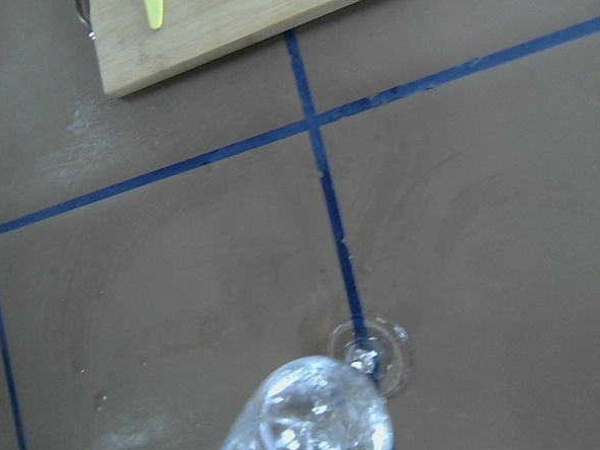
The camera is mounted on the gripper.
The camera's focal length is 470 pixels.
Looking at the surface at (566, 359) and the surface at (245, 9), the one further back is the surface at (245, 9).
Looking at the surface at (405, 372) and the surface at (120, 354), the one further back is the surface at (120, 354).
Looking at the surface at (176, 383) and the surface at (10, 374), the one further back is the surface at (10, 374).
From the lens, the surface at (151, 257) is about 17.8 inches away.
